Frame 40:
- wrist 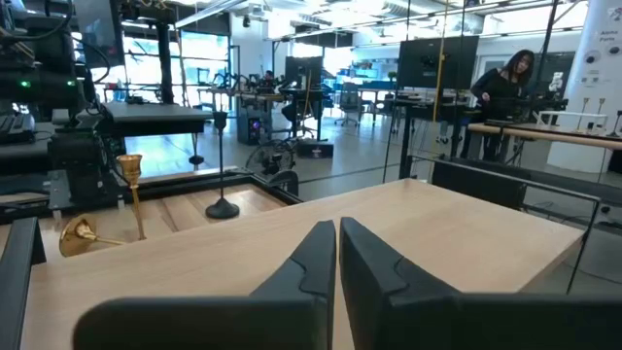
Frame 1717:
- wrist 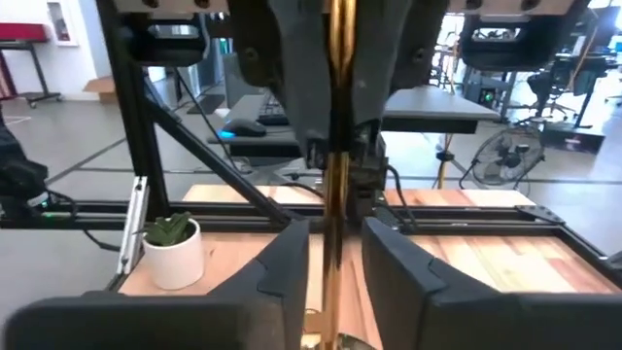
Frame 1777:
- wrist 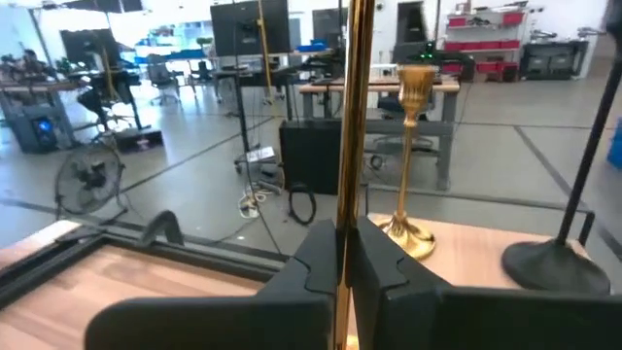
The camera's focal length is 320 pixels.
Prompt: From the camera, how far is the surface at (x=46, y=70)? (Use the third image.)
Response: Approx. 401 centimeters.

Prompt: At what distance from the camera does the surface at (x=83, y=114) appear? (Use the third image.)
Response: Approx. 417 centimeters.

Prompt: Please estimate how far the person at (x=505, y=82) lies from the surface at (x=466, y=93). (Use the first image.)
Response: Approx. 41 centimeters.

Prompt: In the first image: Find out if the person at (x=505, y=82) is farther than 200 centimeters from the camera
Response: Yes.

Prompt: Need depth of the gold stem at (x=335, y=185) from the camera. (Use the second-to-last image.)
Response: Approx. 9 centimeters.

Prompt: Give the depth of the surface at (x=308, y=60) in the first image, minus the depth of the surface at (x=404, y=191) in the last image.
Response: 451 centimeters.

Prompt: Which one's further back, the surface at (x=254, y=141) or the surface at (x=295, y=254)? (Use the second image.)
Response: The surface at (x=254, y=141).

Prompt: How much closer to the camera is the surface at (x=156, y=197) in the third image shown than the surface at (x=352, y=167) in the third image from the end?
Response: 148 centimeters.

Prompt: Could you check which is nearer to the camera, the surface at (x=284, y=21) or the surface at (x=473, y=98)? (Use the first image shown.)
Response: The surface at (x=473, y=98).

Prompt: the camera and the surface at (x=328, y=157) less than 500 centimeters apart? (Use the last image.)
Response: Yes.

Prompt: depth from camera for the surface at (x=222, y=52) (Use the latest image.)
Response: Approx. 275 centimeters.

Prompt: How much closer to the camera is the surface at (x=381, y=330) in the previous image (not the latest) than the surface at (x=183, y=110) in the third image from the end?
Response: 108 centimeters.

